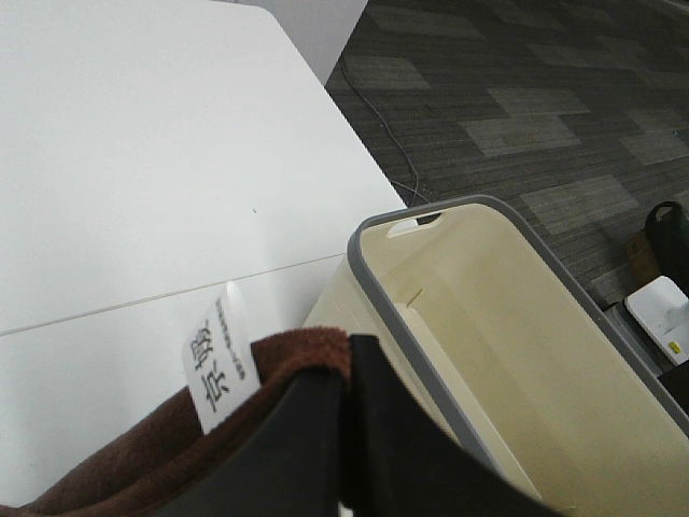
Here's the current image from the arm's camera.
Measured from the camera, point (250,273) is 66.5 cm away.
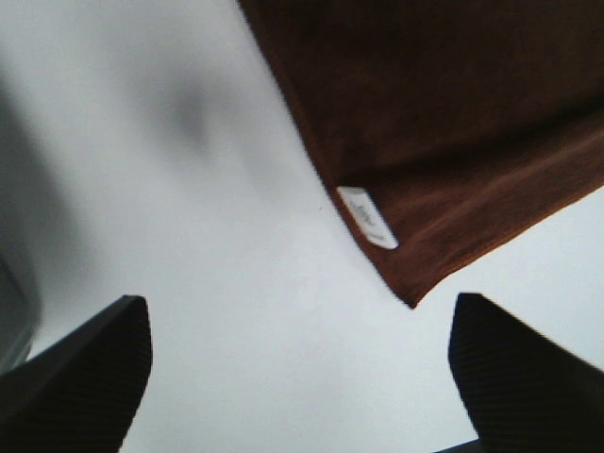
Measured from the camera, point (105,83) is 18.7 cm away.
